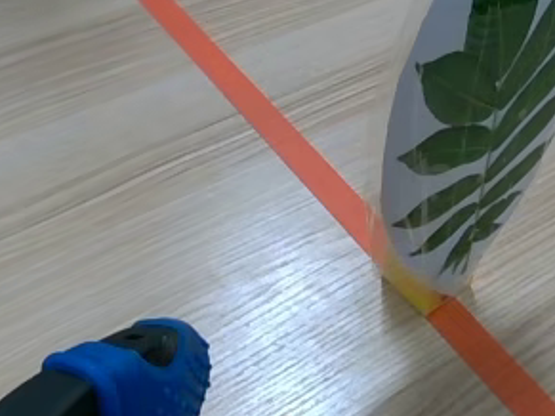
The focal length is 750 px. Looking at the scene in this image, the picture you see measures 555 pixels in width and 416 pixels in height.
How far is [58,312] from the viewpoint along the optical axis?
0.356 meters

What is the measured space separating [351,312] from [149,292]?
9.6 cm

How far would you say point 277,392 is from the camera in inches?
12.72

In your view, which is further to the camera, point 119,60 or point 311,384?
point 119,60

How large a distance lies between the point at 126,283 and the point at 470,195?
0.573 feet

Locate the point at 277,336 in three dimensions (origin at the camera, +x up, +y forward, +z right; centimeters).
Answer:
(-5.9, 34.2, 0.0)

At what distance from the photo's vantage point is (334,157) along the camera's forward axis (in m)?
0.413

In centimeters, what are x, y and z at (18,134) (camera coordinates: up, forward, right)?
(3.9, 43.4, -14.2)

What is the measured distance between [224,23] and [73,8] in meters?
0.097

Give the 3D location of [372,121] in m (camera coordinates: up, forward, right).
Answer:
(0.048, 0.431, 0.054)

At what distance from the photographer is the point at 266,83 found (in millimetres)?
454

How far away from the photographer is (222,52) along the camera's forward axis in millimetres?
474

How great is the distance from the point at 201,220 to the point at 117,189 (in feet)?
0.164

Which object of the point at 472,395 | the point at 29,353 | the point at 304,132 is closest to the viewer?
the point at 472,395

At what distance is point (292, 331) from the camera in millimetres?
343

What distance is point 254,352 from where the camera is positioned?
33.7cm

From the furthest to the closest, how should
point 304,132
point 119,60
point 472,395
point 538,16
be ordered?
point 119,60, point 304,132, point 472,395, point 538,16

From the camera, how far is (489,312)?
34.5cm

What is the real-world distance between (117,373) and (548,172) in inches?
13.62

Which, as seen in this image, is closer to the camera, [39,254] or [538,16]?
[538,16]

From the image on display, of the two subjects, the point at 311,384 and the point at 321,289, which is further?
the point at 321,289

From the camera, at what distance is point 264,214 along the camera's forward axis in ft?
1.279

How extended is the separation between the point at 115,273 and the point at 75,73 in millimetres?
152
